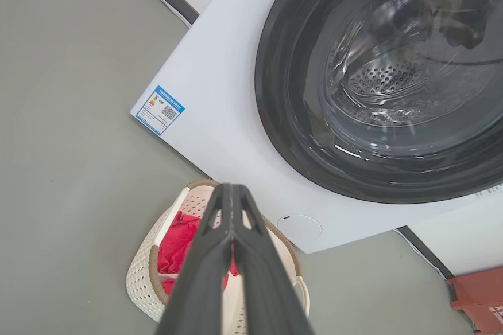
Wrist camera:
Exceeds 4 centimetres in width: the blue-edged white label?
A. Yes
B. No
A
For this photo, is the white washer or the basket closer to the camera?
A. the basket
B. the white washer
A
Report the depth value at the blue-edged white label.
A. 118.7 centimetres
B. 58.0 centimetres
B
